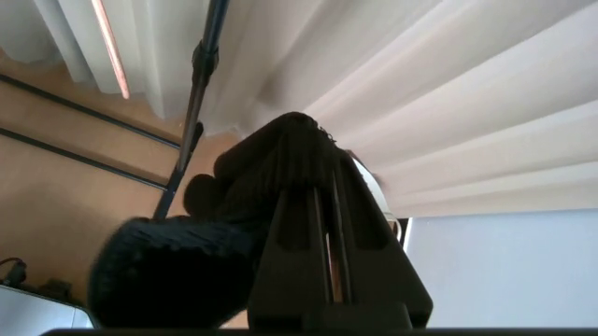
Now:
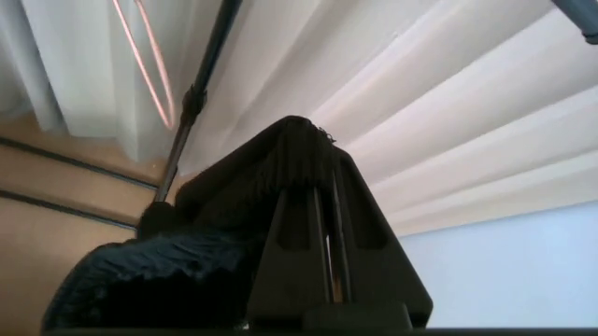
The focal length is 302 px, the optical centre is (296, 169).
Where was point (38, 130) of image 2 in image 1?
[70, 81]
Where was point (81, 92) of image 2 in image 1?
[105, 46]
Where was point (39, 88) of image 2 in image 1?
[66, 39]
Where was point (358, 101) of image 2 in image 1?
[396, 69]
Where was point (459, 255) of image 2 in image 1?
[491, 245]
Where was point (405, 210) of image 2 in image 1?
[437, 192]
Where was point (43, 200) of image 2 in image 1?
[74, 152]
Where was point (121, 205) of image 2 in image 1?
[147, 163]
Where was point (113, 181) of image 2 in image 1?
[140, 138]
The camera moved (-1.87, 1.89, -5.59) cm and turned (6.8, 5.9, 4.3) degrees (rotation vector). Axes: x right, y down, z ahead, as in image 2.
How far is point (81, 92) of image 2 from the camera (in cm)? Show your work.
Match in image 1: (105, 46)
Lens distortion: small
Without the rotation = (105, 46) rotated by (-6.8, -5.9, -4.3) degrees = (59, 95)
Disparity in x = 59 - 81 = -22 px
Pixels from centre = 59 - 296 = -237 px
Depth = (focal length × move right - pixels from centre × move ahead) / disparity = (302 × (-1.87) - (-237) × (-5.59)) / (-22) = (-564.74 - 1324.83) / (-22) = -1889.57 / (-22) = 85.9 cm
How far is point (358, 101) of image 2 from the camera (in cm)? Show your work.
Match in image 1: (396, 69)
Lens distortion: small
Without the rotation = (396, 69) rotated by (-6.8, -5.9, -4.3) degrees = (354, 104)
Disparity in x = 354 - 358 = -4 px, too small to triangulate
Depth ≈ 67.3 cm
